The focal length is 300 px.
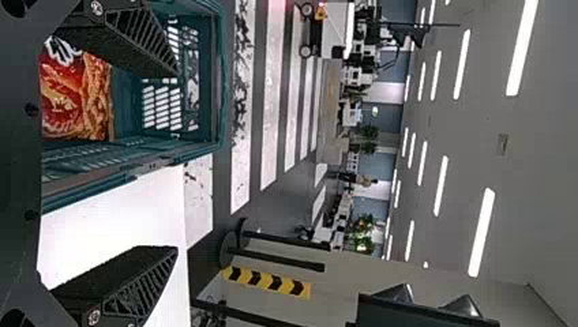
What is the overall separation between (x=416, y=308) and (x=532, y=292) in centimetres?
181.6

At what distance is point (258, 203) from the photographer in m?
3.364

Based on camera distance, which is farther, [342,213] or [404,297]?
[342,213]

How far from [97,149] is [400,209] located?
11331 mm

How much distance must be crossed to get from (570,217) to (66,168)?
3145mm

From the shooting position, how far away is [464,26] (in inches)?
227.64

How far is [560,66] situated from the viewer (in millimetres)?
2631

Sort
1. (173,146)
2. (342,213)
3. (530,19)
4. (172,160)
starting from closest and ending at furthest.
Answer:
(172,160)
(173,146)
(530,19)
(342,213)

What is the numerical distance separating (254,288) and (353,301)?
0.853 meters

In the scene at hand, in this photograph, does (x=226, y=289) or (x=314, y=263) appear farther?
(x=226, y=289)

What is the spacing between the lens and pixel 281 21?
3343mm

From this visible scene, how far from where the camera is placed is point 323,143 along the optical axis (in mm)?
6962

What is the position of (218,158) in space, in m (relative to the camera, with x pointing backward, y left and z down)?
(-2.341, 0.556, -0.027)

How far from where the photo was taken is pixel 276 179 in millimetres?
3913

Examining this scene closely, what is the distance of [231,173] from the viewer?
259.0 cm

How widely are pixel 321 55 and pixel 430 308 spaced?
3.656 meters

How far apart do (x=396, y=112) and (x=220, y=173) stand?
1296.3 cm

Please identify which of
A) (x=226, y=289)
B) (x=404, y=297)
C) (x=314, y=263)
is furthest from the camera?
(x=226, y=289)

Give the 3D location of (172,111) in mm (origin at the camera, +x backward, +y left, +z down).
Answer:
(-463, 183, -80)

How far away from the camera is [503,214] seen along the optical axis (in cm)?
330.9

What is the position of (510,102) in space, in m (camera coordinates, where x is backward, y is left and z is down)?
(-3.476, -2.627, -0.705)

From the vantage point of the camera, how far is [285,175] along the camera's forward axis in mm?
4349

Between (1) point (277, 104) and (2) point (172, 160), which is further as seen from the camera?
(1) point (277, 104)
